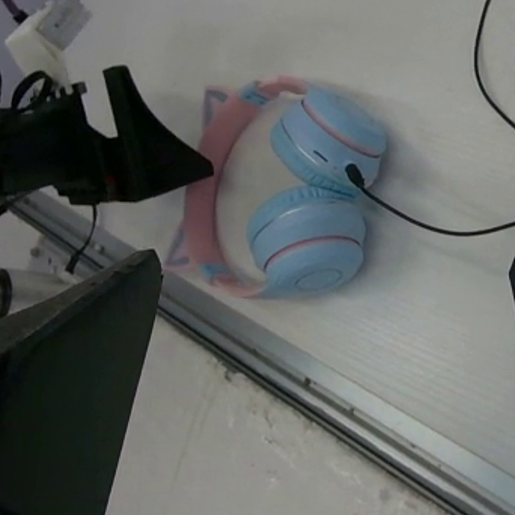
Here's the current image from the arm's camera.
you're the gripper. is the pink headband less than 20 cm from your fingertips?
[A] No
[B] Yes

A

